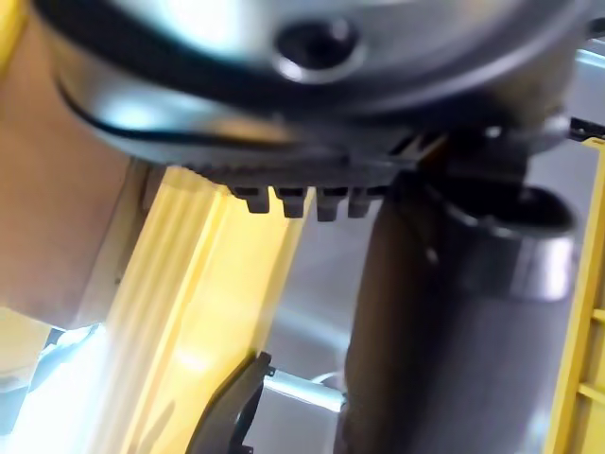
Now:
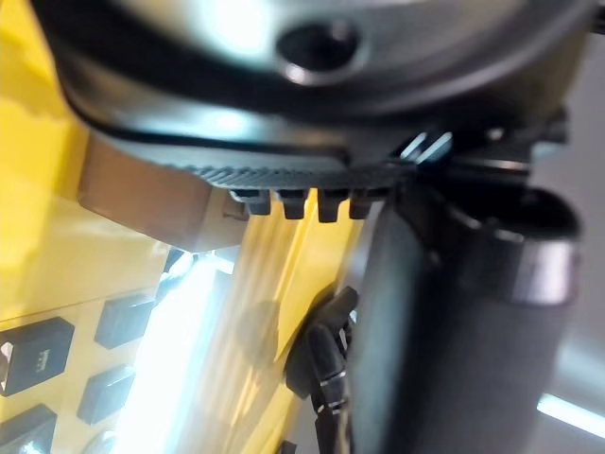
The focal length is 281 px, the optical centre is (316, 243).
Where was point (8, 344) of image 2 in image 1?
out of view
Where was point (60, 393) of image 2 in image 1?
out of view
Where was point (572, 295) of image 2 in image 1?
on the gripper
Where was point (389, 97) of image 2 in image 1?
on the gripper
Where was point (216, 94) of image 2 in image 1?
on the gripper
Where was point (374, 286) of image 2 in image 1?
on the gripper
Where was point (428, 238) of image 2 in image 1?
on the gripper
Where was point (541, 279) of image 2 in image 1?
moved
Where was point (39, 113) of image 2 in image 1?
out of view
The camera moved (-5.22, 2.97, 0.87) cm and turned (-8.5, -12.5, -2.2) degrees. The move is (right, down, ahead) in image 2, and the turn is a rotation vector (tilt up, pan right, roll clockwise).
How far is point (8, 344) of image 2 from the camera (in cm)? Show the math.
Match in image 1: out of view, so can't triangulate
Depth by eye: about 53.0 cm
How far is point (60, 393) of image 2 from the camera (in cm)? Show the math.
Match in image 1: out of view, so can't triangulate
Depth by eye: about 69.6 cm
